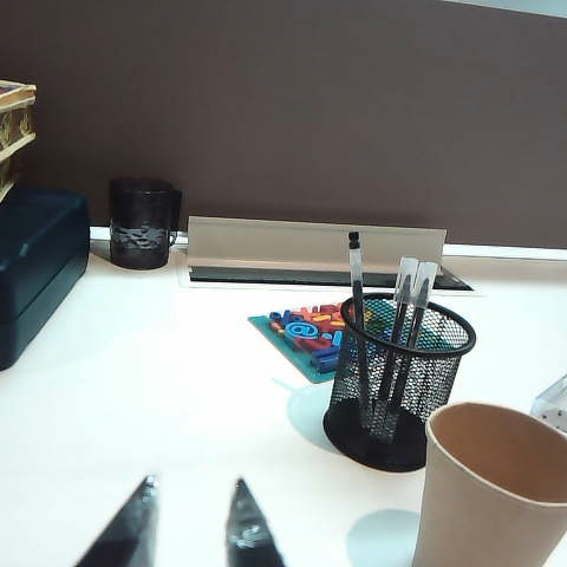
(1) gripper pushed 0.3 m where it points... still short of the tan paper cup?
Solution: Nope
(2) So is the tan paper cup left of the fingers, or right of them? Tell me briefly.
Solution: Looks like right.
